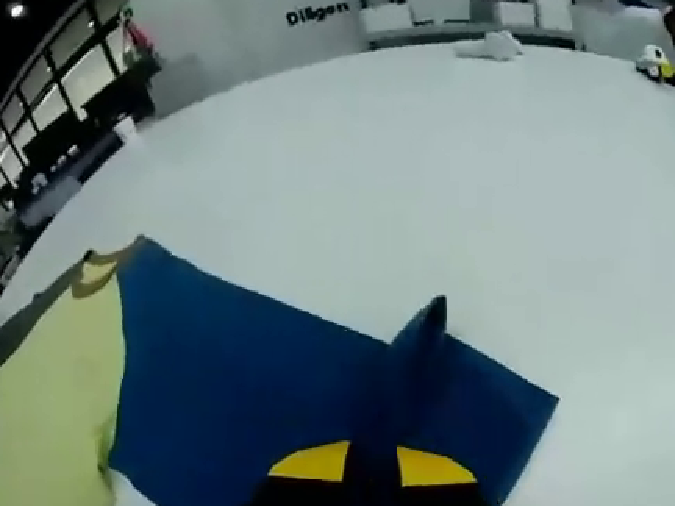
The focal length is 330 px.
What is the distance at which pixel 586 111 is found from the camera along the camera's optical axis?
0.997 feet

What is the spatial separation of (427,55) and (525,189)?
22.96 inches

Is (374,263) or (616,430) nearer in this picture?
(616,430)

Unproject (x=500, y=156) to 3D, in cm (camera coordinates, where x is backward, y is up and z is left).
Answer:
(-25.4, 8.7, -13.8)

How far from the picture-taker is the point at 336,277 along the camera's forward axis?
0.652 ft

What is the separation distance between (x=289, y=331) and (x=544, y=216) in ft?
0.59

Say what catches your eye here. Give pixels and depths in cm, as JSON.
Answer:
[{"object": "blue sleeve", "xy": [238, 374], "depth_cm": 16.0}]

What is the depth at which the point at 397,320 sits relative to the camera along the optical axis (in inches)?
6.45

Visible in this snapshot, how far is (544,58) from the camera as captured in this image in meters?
0.53

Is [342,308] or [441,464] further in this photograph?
[342,308]

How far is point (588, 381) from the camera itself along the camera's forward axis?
0.358ft

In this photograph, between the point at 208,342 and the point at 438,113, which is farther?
the point at 438,113

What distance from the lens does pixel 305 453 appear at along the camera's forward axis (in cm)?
9.3

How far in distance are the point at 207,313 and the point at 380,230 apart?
0.13m

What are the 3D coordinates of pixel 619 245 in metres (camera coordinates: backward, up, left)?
(-0.155, 0.012, -0.178)

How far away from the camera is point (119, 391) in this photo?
17.0cm

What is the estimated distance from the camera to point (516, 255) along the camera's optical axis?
17.4 centimetres

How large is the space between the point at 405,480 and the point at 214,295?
0.568ft
